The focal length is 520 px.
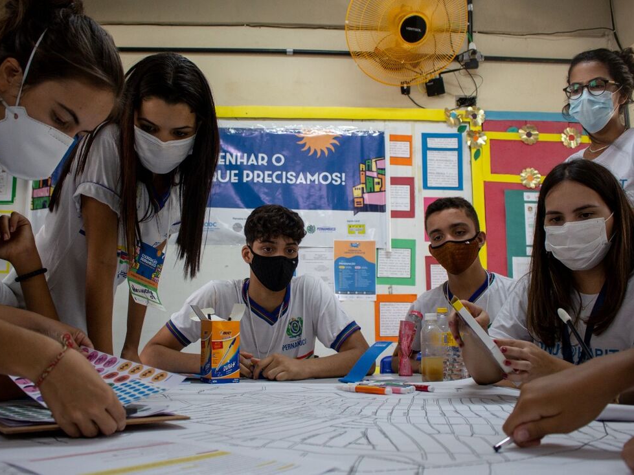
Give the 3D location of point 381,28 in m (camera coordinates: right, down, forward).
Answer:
(0.31, -1.01, 2.50)

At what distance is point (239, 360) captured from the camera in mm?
1535

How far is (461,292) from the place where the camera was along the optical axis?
201 cm

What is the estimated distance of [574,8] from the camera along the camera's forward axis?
9.84 ft

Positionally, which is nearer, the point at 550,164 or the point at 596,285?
the point at 596,285

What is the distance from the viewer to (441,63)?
2.61 m

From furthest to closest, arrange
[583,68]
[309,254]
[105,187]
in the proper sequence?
1. [309,254]
2. [583,68]
3. [105,187]

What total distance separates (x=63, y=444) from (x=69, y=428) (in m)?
0.03

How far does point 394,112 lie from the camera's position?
2.82 meters

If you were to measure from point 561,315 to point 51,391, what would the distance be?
0.96 metres

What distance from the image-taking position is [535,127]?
284 centimetres

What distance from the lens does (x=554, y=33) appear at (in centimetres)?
297

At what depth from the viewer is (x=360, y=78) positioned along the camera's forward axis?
2871mm

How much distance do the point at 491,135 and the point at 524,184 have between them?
0.32 metres

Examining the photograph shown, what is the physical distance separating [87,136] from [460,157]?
203 cm

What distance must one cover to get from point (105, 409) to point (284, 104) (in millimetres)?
2407

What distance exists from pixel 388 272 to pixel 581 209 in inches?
58.1

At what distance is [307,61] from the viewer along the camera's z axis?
2.88 meters

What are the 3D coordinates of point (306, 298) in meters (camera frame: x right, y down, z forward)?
(-0.04, 0.24, 2.06)

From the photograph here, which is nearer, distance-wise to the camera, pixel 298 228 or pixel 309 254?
pixel 298 228

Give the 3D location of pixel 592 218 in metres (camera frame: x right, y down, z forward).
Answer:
(0.68, -0.05, 1.27)

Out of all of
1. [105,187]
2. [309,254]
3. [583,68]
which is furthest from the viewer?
[309,254]

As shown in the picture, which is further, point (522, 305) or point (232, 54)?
point (232, 54)
